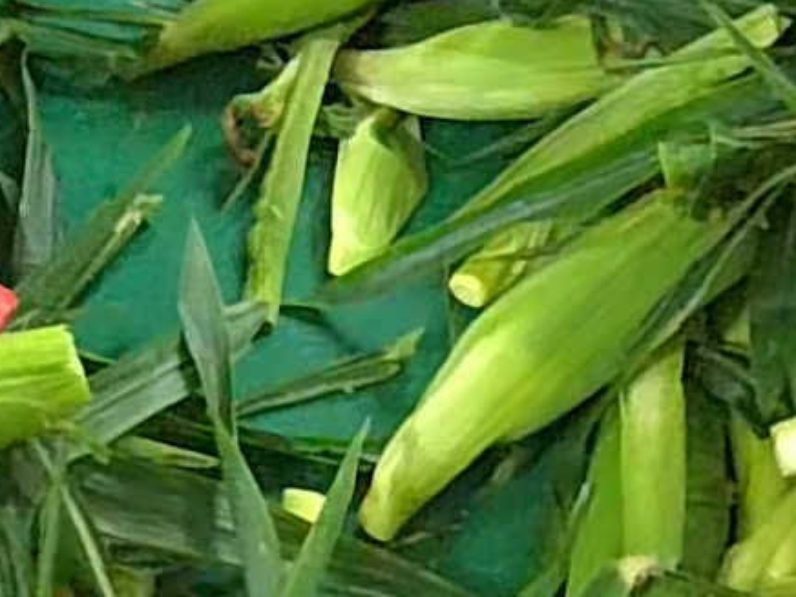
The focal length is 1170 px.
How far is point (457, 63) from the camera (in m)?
0.598
